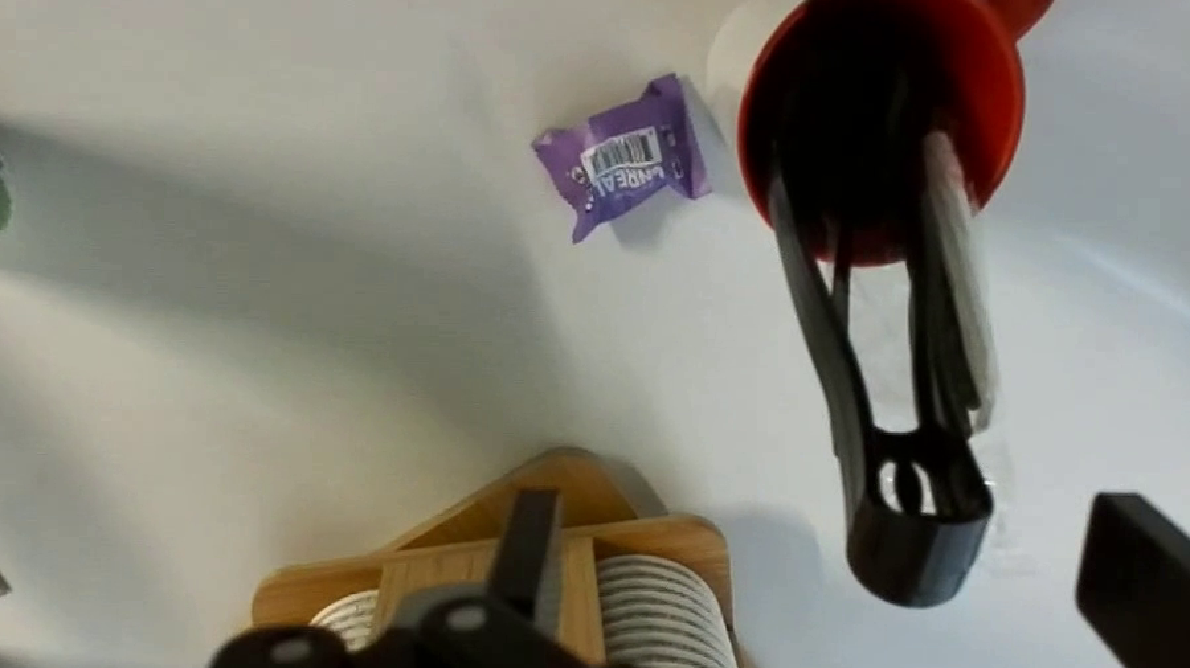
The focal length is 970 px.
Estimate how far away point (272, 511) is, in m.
0.458
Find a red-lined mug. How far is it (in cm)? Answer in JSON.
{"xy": [974, 21], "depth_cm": 28.5}
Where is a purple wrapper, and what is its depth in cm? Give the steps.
Position in the image: (626, 154)
Endpoints: (556, 189), (693, 131)
Size in the image = sqrt((693 - 556)^2 + (189 - 131)^2) = 149 px
Physical size: about 5.9 cm
Depth = focal length * physical size / size in the image = 970 * 5.9 / 149 = 38.4 cm
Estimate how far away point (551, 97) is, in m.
0.384
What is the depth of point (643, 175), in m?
0.380
